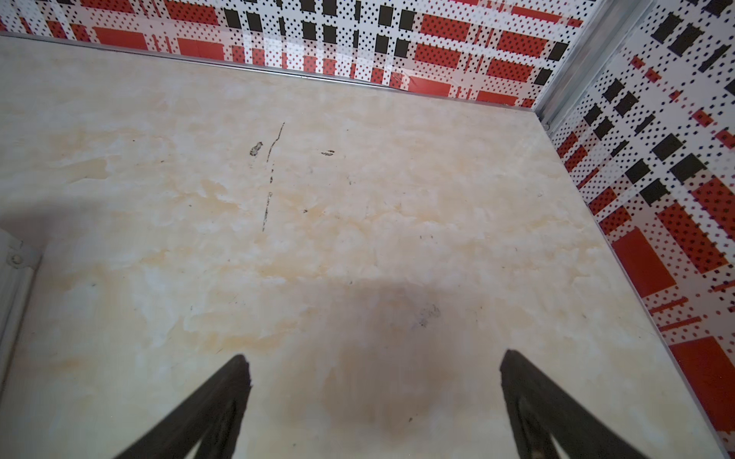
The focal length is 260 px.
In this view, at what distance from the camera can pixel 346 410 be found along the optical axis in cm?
16.5

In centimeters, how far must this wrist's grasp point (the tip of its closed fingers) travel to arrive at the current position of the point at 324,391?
9.3

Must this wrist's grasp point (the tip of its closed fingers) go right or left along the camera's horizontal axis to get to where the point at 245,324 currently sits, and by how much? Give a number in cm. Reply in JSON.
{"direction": "left", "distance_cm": 8.6}

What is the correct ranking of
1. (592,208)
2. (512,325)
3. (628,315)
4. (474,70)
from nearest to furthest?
(512,325), (628,315), (592,208), (474,70)

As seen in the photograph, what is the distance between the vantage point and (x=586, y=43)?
374 mm

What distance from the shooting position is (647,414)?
19.0 cm

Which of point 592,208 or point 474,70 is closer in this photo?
point 592,208

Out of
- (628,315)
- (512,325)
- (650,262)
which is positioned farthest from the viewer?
(650,262)

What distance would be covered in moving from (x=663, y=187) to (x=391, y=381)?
0.36m

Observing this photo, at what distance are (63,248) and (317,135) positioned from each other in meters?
0.24

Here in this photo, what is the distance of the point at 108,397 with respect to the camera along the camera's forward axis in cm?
15.1

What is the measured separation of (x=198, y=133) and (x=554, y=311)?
1.290 ft

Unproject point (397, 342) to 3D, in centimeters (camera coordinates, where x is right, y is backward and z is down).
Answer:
(2.3, -19.2, 8.0)

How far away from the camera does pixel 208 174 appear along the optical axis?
254mm

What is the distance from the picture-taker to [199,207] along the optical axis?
0.758ft

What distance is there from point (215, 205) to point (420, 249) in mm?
192

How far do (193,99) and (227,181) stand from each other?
15.0cm

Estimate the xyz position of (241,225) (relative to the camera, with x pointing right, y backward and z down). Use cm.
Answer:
(-11.0, -22.8, -0.2)

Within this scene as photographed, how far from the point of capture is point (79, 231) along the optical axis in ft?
0.67

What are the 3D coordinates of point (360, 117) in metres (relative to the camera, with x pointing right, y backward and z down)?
(-0.008, -0.350, -0.140)

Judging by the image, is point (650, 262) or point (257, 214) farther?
point (650, 262)

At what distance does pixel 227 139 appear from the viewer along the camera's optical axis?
0.940ft

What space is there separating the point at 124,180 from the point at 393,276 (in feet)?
0.85

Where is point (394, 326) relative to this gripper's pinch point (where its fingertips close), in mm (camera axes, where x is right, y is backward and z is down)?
(21, -103, 20)

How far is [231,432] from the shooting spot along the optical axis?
0.285ft

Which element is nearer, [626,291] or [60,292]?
[60,292]

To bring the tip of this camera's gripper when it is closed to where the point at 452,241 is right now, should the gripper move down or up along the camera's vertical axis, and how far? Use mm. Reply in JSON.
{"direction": "up", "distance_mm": 38}
